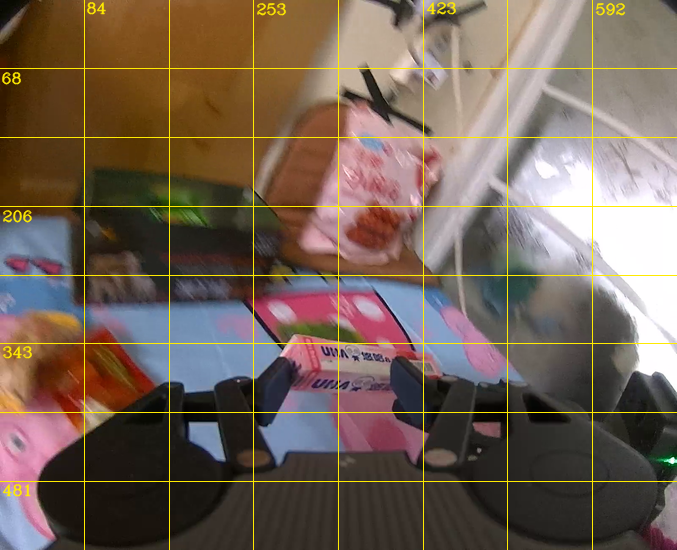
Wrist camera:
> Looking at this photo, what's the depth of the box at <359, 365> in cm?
In this image, the depth of the box at <359, 365> is roughly 15.0 centimetres.
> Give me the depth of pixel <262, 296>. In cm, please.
The camera depth at pixel <262, 296> is 31.5 centimetres.
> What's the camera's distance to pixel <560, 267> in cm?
The distance from the camera to pixel <560, 267> is 51.4 centimetres.
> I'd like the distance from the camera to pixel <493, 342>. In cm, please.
The z-distance from the camera to pixel <493, 342> is 62.7 centimetres.
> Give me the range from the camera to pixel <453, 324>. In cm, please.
As far as I can tell, pixel <453, 324> is 48.3 centimetres from the camera.
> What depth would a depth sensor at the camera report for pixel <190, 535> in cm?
Relative to the camera, pixel <190, 535> sits at a depth of 3.6 centimetres.
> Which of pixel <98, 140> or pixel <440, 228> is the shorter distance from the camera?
Of pixel <98, 140> and pixel <440, 228>, the shallower in depth is pixel <98, 140>.
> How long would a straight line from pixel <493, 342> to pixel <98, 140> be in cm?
Measured point to point, pixel <493, 342> and pixel <98, 140> are 77.9 centimetres apart.
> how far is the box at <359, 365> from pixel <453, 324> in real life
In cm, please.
Taking depth into account, pixel <453, 324> and the box at <359, 365> are 37.2 centimetres apart.
